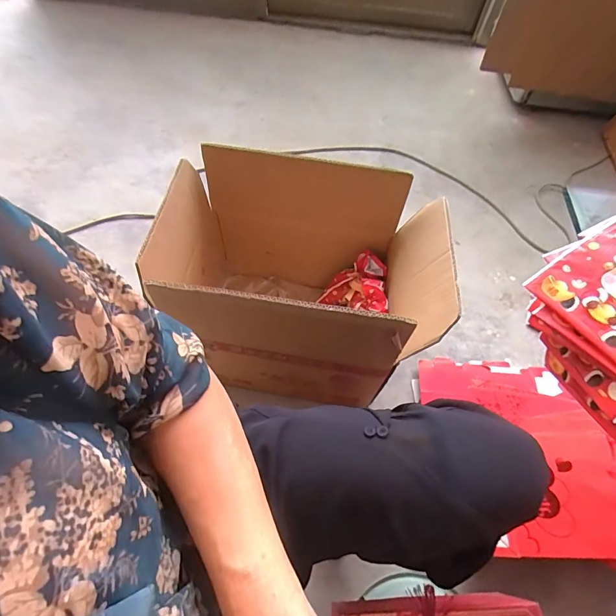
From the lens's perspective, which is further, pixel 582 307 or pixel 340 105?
pixel 340 105

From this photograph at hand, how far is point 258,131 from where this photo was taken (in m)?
1.22

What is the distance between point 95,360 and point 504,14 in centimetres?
146.4

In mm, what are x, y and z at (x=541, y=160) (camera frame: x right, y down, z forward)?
(730, -461, 1207)

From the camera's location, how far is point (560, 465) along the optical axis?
2.154 feet

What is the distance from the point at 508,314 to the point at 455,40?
1149 mm

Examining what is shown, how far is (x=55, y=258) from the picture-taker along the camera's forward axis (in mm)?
209

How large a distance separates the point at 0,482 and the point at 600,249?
0.54 metres

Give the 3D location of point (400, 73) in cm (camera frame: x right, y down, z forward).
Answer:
(32.1, -81.4, 134.1)

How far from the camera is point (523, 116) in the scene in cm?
127.7

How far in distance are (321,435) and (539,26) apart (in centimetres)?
142.0

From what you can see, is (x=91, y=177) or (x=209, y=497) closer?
(x=209, y=497)

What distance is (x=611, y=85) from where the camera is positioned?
1.20m

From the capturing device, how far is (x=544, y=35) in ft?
3.83

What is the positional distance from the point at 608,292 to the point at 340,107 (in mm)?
1111

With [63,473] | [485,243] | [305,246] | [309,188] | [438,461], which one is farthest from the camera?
[485,243]

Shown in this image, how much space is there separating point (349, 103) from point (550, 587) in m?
1.36

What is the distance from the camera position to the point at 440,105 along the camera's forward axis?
128.3cm

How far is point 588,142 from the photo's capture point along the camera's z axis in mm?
1251

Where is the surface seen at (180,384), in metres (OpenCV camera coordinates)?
(-0.093, 0.056, 0.281)

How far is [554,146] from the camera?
1232 millimetres

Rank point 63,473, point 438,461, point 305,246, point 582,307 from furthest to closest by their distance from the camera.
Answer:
1. point 305,246
2. point 582,307
3. point 438,461
4. point 63,473

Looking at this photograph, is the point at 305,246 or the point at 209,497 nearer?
the point at 209,497
